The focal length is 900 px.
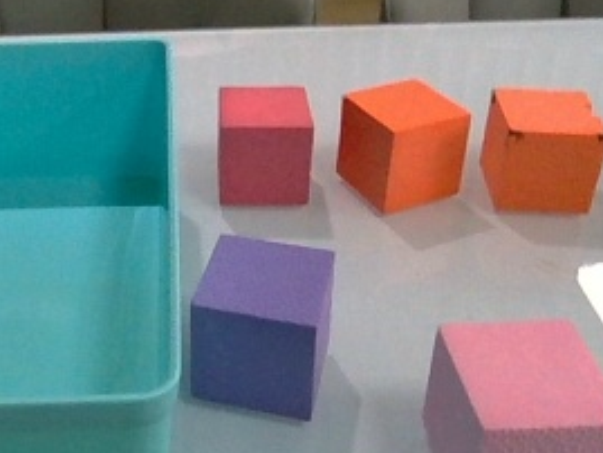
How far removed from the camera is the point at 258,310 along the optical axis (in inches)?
16.04

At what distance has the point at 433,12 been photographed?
1006 millimetres

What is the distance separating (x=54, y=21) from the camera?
1031 millimetres

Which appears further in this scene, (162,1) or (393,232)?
(162,1)

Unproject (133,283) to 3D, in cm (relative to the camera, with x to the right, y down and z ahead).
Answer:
(-9.8, 3.3, 51.9)

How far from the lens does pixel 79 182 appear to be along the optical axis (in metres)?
0.598

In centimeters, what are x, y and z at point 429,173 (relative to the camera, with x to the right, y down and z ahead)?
(8.0, -3.5, 59.6)

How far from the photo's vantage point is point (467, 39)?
0.857 m

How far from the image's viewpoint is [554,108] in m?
0.599

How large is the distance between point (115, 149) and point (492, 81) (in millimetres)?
350

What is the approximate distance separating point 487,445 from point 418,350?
130 millimetres

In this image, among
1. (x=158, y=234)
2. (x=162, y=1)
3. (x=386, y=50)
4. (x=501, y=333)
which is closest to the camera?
(x=501, y=333)

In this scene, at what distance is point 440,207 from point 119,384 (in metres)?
0.260

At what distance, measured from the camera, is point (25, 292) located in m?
0.506

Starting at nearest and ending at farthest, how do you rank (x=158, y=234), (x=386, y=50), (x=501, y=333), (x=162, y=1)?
(x=501, y=333) < (x=158, y=234) < (x=386, y=50) < (x=162, y=1)

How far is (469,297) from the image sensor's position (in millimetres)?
536

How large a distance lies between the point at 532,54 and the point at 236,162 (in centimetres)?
37.7

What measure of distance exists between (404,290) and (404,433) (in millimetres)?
112

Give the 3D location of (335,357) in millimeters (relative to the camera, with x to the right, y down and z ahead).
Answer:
(16, 68, 483)

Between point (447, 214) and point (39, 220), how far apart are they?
0.872 feet

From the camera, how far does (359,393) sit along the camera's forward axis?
46.2 cm
